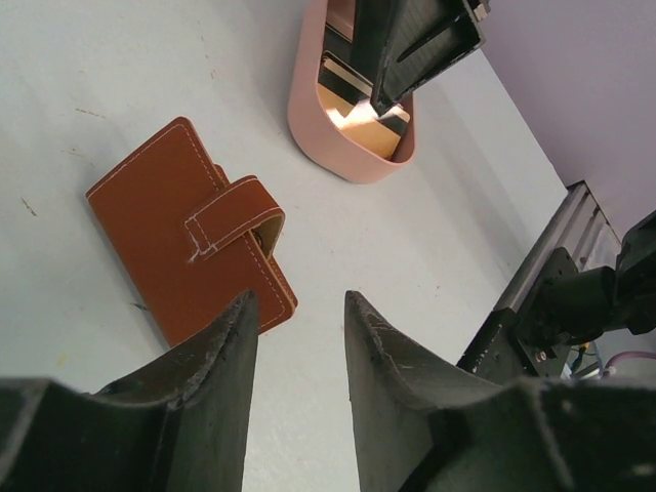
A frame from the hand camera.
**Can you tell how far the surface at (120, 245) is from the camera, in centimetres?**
21.2

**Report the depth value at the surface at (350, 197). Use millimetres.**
350

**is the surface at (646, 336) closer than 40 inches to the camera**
yes

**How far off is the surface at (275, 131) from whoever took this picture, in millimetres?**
324

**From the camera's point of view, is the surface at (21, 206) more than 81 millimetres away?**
yes

